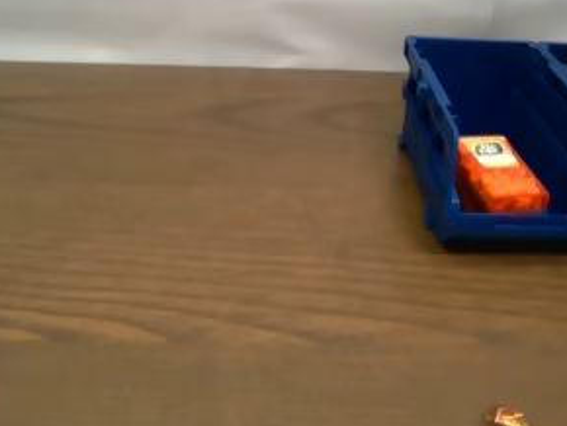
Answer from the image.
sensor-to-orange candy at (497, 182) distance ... 0.372 meters
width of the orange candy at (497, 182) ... 0.045 meters
